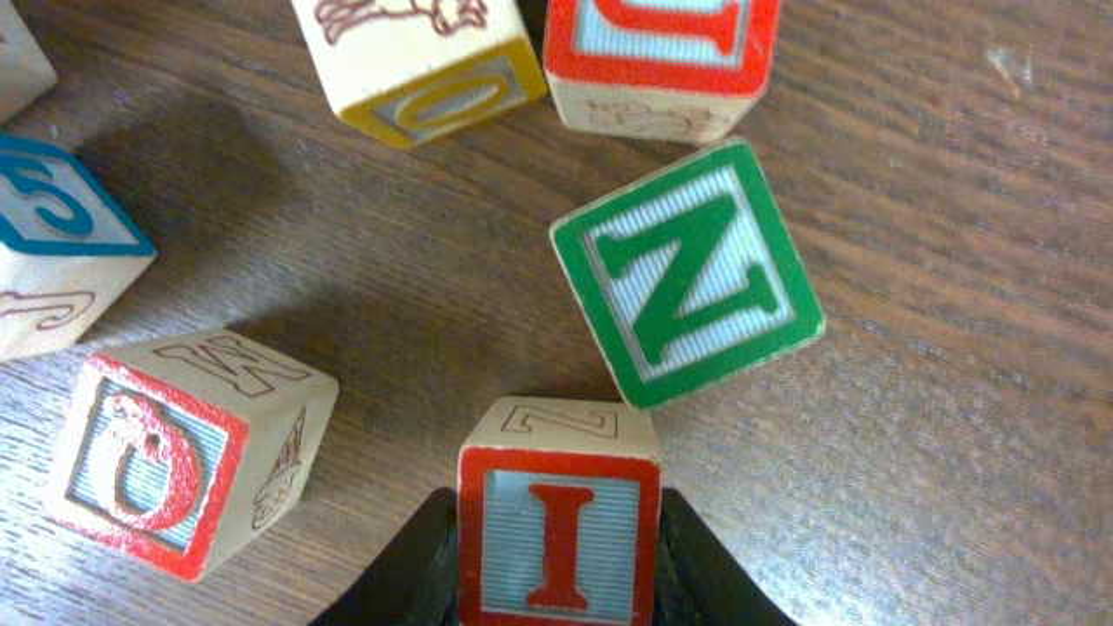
- Before I pick it up, is the butterfly block near (x=199, y=414) wider than 0.87in? Answer yes or no.
- yes
- How far from the camera would you say the butterfly block near (x=199, y=414) is? (in inches) Roughly is fine.
- 3in
